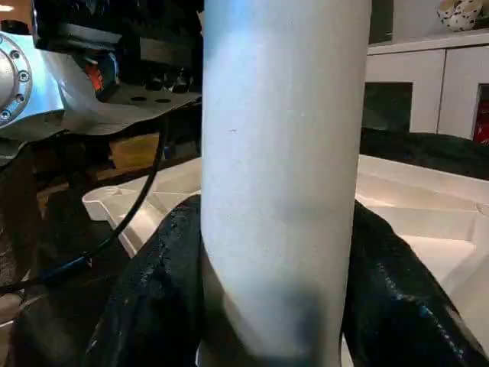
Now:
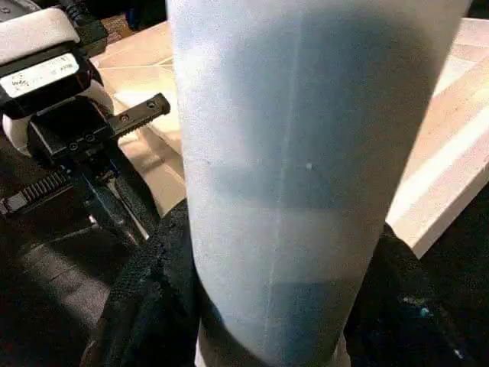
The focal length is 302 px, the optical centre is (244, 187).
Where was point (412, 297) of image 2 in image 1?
on the gripper
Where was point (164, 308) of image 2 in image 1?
on the gripper
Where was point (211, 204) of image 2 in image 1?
moved
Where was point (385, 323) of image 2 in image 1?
on the gripper
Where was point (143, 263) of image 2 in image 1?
on the gripper
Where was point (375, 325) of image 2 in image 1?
on the gripper
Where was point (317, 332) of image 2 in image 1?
on the gripper
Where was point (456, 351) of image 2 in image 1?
on the gripper
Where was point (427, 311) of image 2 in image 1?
on the gripper
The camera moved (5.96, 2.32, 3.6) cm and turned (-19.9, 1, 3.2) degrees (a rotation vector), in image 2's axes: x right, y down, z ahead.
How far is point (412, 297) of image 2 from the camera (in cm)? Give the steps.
Same point in image 1: it moves with the camera, so can't triangulate
Depth ≈ 6.2 cm
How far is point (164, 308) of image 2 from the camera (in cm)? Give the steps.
Same point in image 1: it moves with the camera, so can't triangulate
Depth ≈ 6.3 cm
